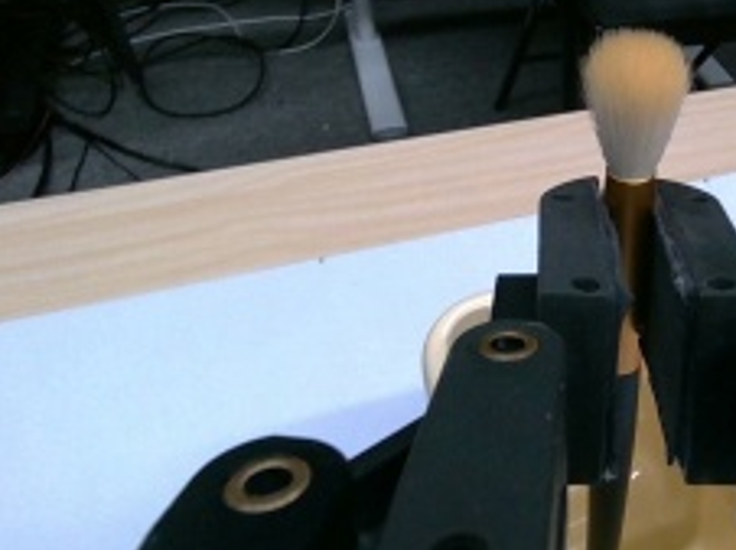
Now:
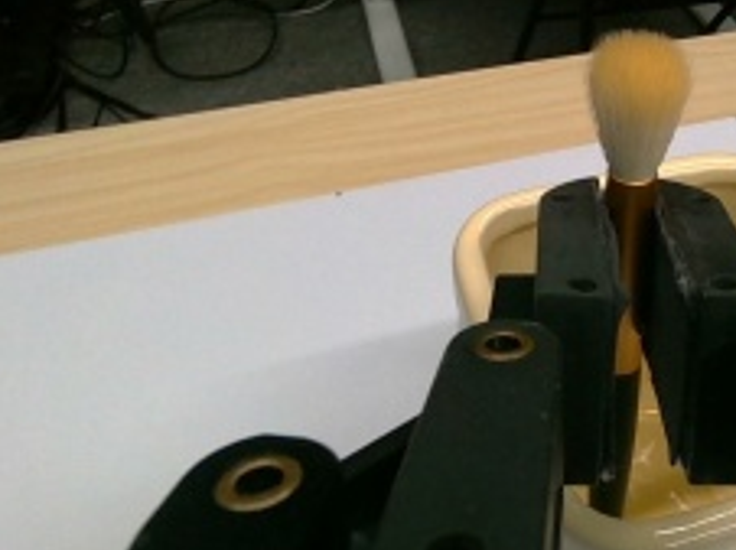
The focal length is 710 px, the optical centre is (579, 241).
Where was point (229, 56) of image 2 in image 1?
[217, 94]
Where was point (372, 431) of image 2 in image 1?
hidden
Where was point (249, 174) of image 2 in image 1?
[235, 237]
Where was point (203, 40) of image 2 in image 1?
[191, 78]
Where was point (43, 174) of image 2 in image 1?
[34, 238]
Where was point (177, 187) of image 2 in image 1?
[164, 250]
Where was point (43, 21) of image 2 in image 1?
[32, 59]
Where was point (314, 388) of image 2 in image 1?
hidden
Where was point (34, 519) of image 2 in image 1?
out of view
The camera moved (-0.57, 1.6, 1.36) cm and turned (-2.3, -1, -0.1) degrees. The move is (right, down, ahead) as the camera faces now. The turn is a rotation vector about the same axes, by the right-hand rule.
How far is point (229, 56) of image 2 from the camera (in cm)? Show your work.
Match in image 1: (217, 94)
Lens distortion: small
With the camera's turn undone = (217, 94) rotated by (2.3, 1, 0.1) degrees = (230, 65)
Parallax in y = 65 − 56 = 9 px, too small to triangulate
Estimated depth ≈ 142.9 cm
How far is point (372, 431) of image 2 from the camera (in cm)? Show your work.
Match in image 1: hidden, so can't triangulate
Estimated depth ≈ 23.2 cm
